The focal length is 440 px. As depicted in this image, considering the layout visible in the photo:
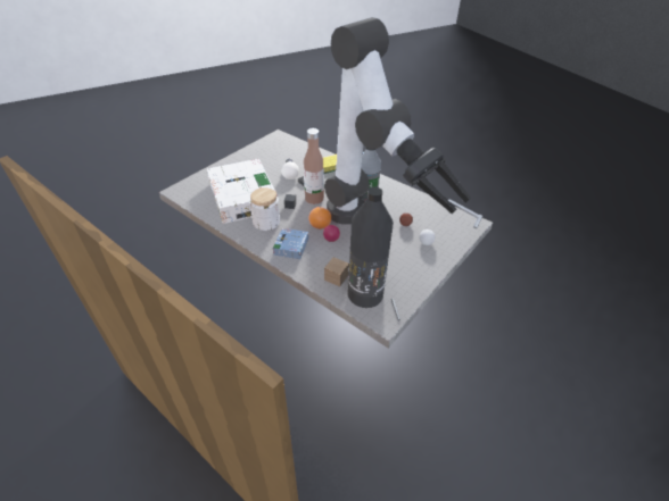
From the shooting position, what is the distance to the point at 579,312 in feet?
6.161

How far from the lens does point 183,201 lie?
1.340m

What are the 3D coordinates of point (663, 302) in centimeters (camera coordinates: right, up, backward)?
(142.2, -22.5, -192.7)

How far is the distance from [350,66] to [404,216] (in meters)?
0.455

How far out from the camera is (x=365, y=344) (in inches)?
68.58

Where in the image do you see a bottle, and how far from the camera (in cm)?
(369, 251), 91.9 cm

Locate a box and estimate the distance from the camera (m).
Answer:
(237, 188), 1.295 m

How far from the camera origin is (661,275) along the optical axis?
2.046 m

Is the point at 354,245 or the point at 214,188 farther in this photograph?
the point at 214,188

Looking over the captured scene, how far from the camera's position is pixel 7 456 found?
1.404 metres

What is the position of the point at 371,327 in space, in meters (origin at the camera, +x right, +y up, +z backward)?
(0.084, -0.177, -1.005)

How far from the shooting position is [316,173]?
4.145 ft

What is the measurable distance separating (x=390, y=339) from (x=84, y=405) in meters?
1.206

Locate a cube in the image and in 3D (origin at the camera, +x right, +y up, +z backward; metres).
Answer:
(336, 272), at (0.004, -0.053, -1.068)

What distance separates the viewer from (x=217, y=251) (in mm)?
2116

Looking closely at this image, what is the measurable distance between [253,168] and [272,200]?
24.1 centimetres

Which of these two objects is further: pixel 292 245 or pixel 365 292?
pixel 292 245

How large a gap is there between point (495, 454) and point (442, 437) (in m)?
0.172

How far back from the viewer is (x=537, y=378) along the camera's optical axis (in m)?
1.648

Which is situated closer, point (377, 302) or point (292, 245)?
point (377, 302)
